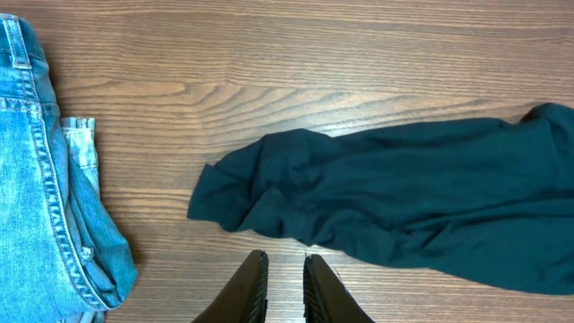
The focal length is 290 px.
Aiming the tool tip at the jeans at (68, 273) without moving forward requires 18.6 cm left and 12.1 cm down.
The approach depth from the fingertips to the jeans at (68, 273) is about 10.8 cm.
